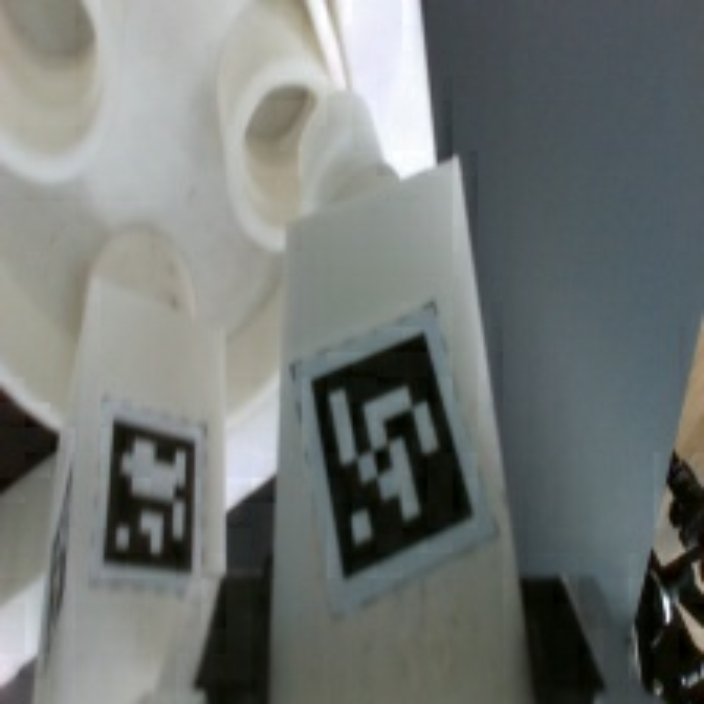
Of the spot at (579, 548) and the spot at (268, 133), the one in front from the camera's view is the spot at (268, 133).
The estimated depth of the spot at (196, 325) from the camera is 14.1 cm.
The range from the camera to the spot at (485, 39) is 17.0 cm.
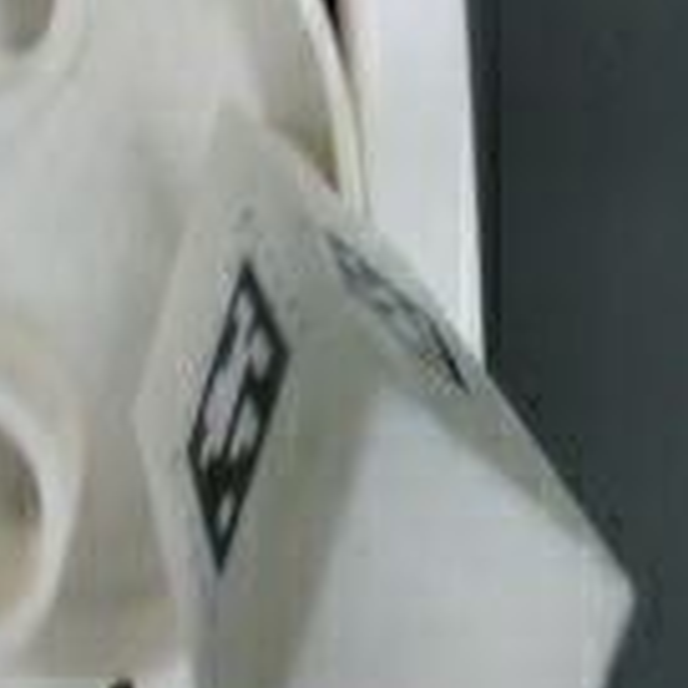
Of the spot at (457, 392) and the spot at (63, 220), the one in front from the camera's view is the spot at (457, 392).
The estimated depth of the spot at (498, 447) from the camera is 9.6 cm.
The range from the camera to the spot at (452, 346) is 12.2 cm.
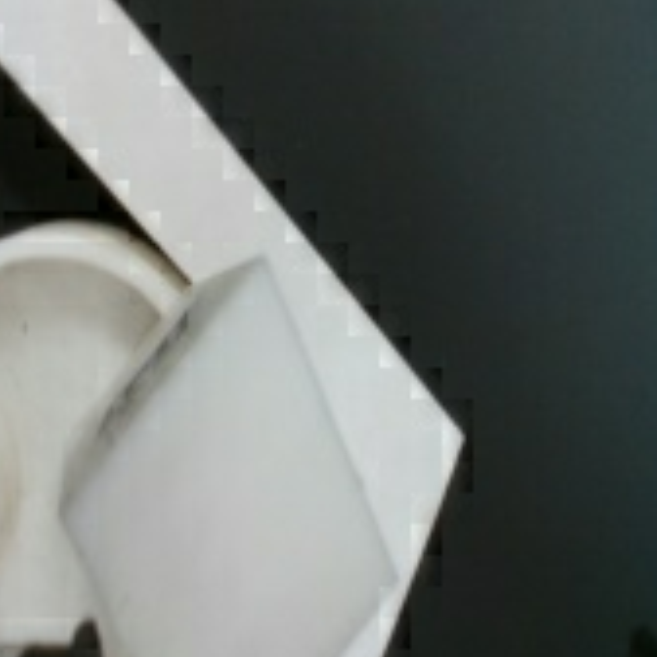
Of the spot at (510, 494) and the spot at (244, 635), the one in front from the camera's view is the spot at (244, 635).
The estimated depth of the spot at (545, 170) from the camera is 19.1 cm.
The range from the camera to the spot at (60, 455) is 16.2 cm.
